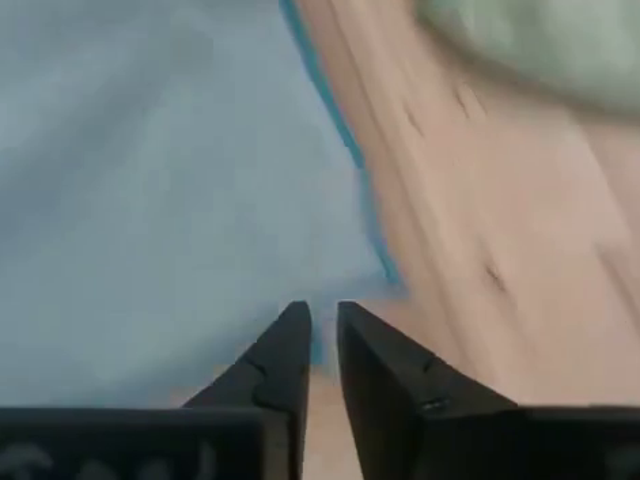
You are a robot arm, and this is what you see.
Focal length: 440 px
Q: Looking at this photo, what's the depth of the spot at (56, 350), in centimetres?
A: 14.3 centimetres
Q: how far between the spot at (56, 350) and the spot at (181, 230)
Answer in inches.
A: 2.3 inches
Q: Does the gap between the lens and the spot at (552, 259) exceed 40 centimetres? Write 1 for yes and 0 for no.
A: 0
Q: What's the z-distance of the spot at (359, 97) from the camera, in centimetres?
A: 19.7 centimetres
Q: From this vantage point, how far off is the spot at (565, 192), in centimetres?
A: 20.8 centimetres
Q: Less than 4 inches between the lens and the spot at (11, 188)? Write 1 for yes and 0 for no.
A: 0
